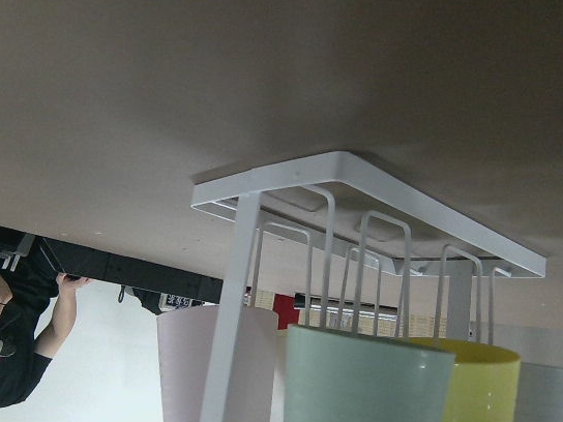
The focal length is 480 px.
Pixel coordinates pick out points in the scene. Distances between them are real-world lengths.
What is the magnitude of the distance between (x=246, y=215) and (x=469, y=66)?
0.143m

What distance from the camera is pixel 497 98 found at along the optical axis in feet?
0.518

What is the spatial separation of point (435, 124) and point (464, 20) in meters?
0.060

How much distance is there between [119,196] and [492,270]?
0.291 metres

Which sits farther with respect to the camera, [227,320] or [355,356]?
[227,320]

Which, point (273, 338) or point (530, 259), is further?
point (530, 259)

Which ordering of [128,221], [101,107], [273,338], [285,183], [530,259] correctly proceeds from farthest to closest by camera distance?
1. [128,221]
2. [530,259]
3. [273,338]
4. [285,183]
5. [101,107]

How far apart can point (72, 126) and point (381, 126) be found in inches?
6.14

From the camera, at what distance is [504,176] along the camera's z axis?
0.219m

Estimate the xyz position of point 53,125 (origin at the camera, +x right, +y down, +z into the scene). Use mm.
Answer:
(-118, -44, 248)

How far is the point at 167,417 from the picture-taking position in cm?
26.6

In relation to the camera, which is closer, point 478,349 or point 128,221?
point 478,349

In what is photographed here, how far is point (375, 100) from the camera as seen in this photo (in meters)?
0.171

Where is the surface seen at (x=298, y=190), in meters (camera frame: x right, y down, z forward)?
(0.010, -0.012, 0.288)

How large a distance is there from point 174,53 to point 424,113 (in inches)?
3.54

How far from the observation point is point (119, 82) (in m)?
0.190

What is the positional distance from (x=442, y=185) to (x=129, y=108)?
0.505 feet

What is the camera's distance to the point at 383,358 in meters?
0.187

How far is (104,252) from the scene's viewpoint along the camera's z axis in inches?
30.68

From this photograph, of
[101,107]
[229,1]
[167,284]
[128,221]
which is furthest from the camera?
[167,284]

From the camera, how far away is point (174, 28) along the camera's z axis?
14.9 centimetres

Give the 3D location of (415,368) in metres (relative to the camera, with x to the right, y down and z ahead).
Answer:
(0.053, 0.062, 0.189)

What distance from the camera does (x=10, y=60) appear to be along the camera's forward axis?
18.6cm
